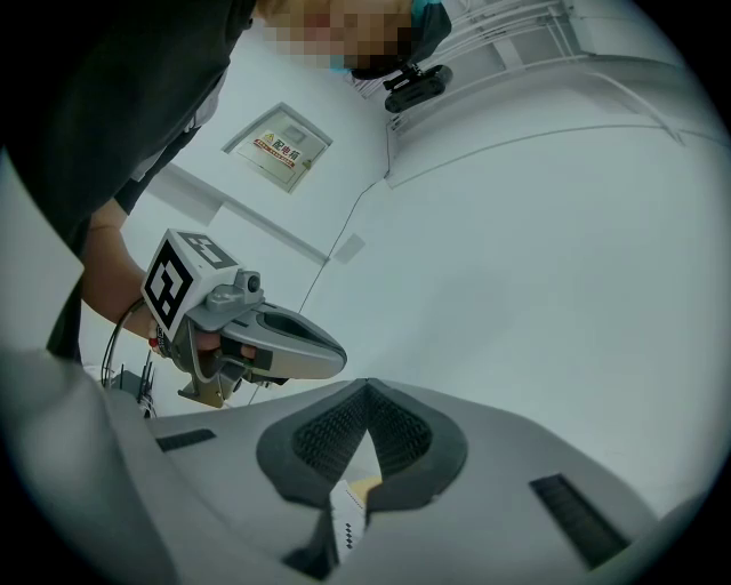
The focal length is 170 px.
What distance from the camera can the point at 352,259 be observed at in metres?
1.057

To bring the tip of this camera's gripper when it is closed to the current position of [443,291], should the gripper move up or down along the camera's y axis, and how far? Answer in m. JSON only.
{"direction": "up", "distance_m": 0.055}

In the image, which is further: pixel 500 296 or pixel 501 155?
pixel 501 155

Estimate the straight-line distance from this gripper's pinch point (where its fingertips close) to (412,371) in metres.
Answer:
0.452

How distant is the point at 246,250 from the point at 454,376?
1035mm

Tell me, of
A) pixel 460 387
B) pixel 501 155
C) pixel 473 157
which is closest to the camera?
pixel 460 387

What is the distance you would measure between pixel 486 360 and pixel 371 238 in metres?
0.856

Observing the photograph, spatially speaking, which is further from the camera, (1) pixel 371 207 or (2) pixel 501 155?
(1) pixel 371 207

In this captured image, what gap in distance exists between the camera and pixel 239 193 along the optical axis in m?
0.687

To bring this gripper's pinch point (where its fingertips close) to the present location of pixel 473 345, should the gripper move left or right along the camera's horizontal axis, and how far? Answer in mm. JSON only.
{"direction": "right", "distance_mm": 283}

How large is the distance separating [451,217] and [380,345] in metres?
0.584

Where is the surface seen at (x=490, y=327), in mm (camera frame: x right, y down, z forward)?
(317, 90, 388)

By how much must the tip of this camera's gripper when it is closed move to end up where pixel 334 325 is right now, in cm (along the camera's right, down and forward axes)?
(-17.2, 11.9, 79.2)

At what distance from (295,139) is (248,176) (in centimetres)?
44.4

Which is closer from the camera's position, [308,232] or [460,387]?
[460,387]

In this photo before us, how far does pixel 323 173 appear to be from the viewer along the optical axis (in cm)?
96.9

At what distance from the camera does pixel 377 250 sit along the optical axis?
0.908 meters

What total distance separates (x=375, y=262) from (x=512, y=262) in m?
0.604

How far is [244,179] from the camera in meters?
0.692

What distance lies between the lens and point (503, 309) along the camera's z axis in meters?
0.381

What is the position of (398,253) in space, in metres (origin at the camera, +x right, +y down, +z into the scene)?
(0.140, -0.183, 0.781)

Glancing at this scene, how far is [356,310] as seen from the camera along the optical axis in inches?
31.95

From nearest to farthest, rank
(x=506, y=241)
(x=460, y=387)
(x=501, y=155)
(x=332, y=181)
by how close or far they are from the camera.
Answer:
(x=460, y=387) < (x=506, y=241) < (x=501, y=155) < (x=332, y=181)

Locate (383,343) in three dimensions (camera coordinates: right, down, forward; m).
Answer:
(0.057, 0.187, 0.622)

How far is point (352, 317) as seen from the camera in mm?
818

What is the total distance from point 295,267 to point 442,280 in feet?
2.570

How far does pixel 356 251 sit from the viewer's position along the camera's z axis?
106.6 centimetres
